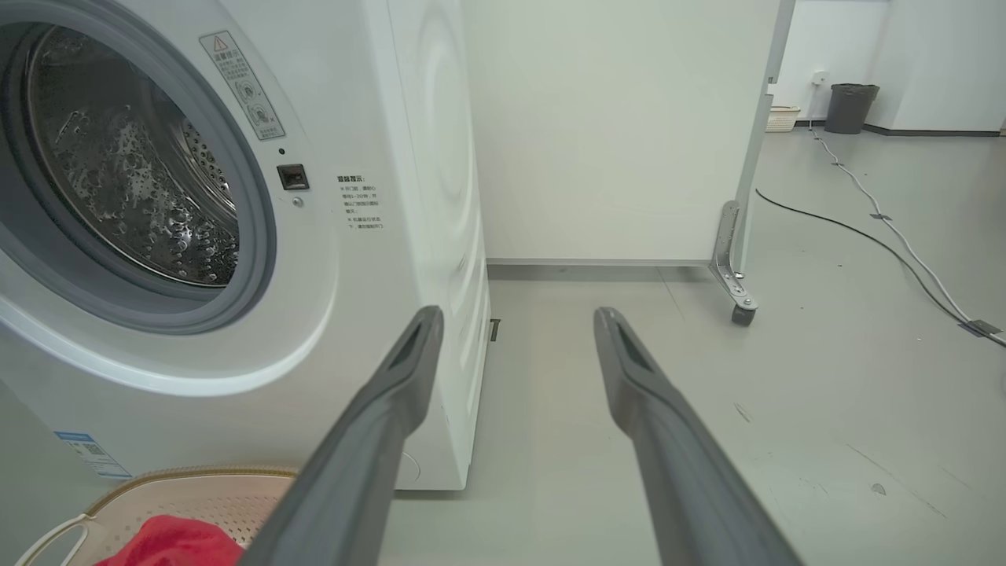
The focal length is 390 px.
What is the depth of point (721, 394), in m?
0.679
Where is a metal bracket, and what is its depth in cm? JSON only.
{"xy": [721, 268], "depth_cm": 92.1}
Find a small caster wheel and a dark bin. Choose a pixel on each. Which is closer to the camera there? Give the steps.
Small caster wheel: pixel (742, 317), depth ~ 82.5 cm
Dark bin: pixel (853, 97), depth ~ 221.8 cm
Compare the depths: 82.5 < 221.8
Closer: small caster wheel
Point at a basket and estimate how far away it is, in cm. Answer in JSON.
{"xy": [222, 496], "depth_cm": 45.0}
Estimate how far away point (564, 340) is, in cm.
82.6
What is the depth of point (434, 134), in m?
0.397
